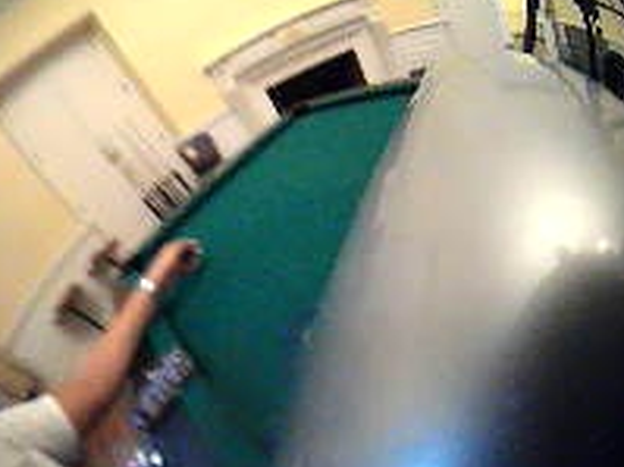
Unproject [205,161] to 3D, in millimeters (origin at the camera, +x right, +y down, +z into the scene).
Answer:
(-1095, -766, 2322)

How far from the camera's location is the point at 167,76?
6.290ft

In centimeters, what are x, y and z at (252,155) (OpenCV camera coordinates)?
(-27.5, -37.5, 109.5)

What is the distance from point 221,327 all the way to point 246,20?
2807 millimetres

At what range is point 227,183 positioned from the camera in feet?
3.308

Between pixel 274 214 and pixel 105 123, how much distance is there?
2393 mm

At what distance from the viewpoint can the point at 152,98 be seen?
1956 mm

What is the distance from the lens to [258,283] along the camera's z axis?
1.594 ft

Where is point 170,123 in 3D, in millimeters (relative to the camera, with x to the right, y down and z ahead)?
(-1457, -1181, 2158)

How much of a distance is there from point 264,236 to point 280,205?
119 mm

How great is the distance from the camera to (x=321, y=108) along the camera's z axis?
3.843 feet

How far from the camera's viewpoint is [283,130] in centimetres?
118.8

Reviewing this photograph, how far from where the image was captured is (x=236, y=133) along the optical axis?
2.483 m

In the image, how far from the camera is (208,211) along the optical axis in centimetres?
87.7

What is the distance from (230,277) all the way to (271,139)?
838 mm

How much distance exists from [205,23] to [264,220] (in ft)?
8.262

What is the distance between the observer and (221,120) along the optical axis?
2.356 metres

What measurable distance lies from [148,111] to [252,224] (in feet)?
7.774
